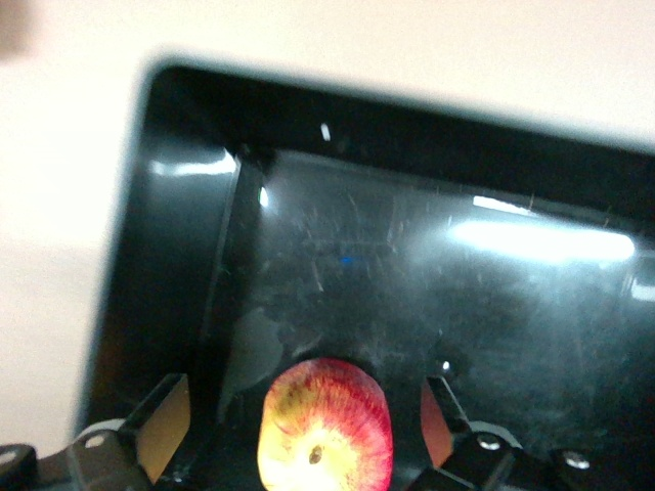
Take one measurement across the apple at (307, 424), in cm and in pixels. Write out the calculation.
Physical size ≈ 6.0 cm
Edges: (261, 424), (390, 424)
Size in pixels = 390 − 261 = 129 px
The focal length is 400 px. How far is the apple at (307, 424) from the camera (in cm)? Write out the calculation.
Depth = focal length × physical size ÷ size in pixels = 400 × 6.0 ÷ 129 = 18.6 cm
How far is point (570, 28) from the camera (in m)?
0.231
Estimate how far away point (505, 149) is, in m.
0.167
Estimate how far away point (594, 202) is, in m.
0.213
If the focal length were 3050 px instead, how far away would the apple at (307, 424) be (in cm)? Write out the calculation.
Depth = focal length × physical size ÷ size in pixels = 3050 × 6.0 ÷ 129 = 141.9 cm
